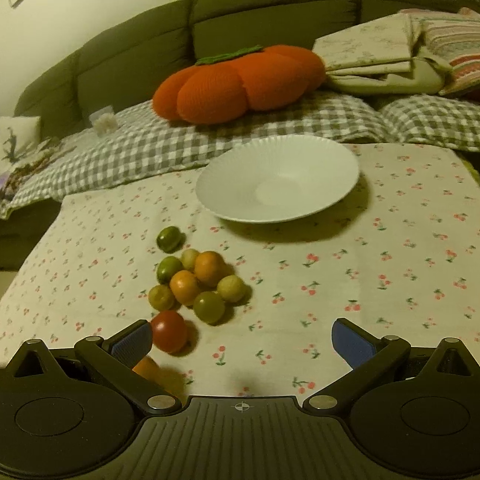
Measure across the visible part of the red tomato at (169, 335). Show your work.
Real size ~ 3.9 cm
Opposite edges: (166, 310), (172, 353)
Apparent size = sqrt((172 - 166)**2 + (353 - 310)**2) = 43 px
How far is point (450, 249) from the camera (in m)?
0.234
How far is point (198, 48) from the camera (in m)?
0.778
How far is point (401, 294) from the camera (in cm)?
22.0
